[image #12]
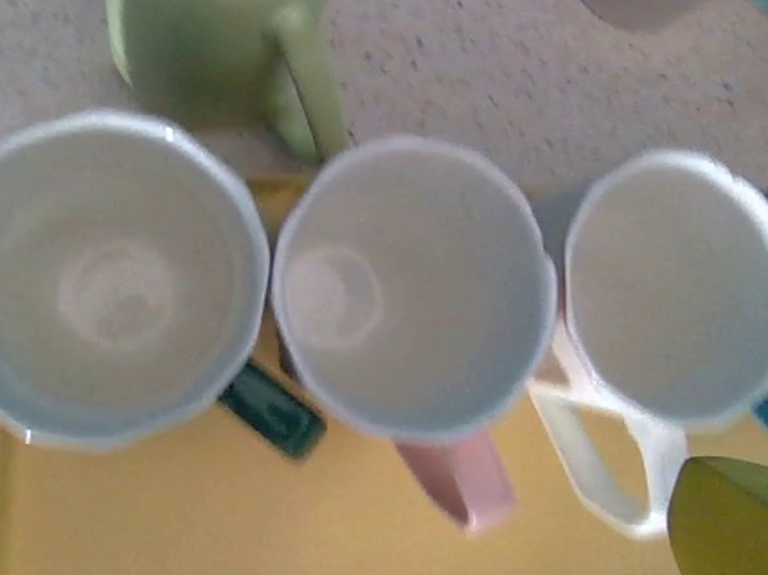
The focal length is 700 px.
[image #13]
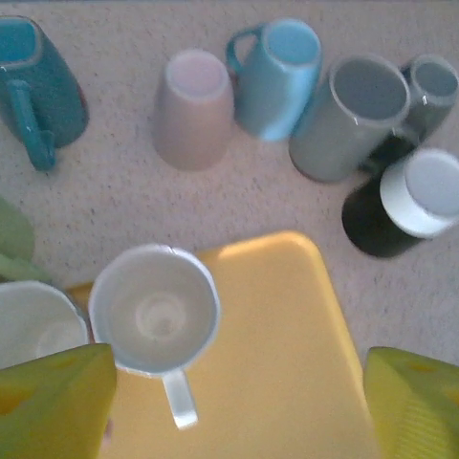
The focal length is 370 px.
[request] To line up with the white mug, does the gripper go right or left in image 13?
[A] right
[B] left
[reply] [B] left
